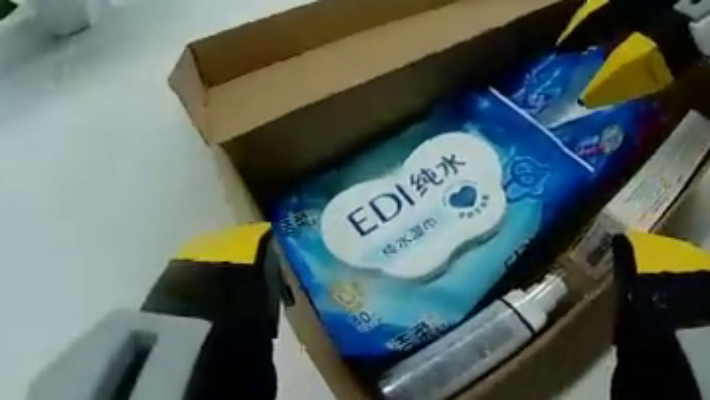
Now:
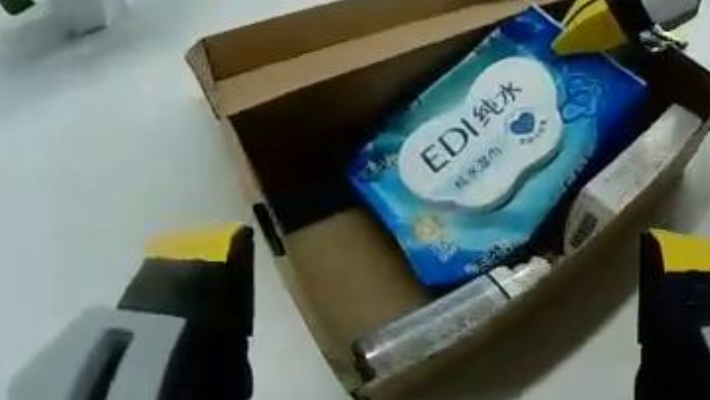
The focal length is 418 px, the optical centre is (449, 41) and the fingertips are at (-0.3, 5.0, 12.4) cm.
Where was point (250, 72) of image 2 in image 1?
[242, 77]
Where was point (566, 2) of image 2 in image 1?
out of view
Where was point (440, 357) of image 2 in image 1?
[464, 399]
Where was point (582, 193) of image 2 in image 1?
[602, 212]
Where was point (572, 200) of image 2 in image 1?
[591, 219]
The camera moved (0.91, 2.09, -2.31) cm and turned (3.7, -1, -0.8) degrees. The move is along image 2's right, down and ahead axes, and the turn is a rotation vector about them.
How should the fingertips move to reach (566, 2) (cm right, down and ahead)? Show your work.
Match in image 1: out of view, so can't triangulate
Estimated depth ≈ 33.4 cm
Right of the camera ≈ 9.7 cm
Down from the camera ≈ -3.2 cm
Offset = (right, down, depth) - fingertips = (9.7, -3.2, 33.4) - (-0.3, 5.0, 12.4) = (10.0, -8.2, 21.0) cm
Between the fingers? no
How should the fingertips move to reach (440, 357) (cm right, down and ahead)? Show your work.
Match in image 1: (464, 399)
Lens distortion: too large to triangulate
Estimated depth ≈ 13.0 cm
Right of the camera ≈ -0.4 cm
Down from the camera ≈ 12.4 cm
Offset = (right, down, depth) - fingertips = (-0.4, 12.4, 13.0) - (-0.3, 5.0, 12.4) = (-0.1, 7.4, 0.6) cm
Between the fingers? no
